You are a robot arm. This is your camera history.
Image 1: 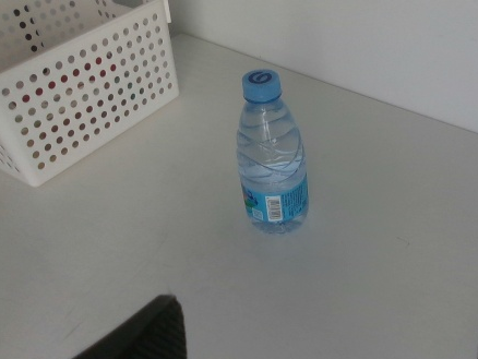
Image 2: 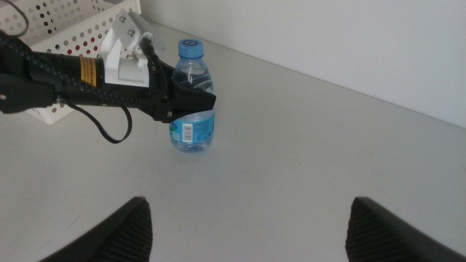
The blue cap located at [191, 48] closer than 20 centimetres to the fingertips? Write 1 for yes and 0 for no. 0
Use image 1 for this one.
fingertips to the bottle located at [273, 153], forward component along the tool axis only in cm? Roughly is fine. 32 centimetres
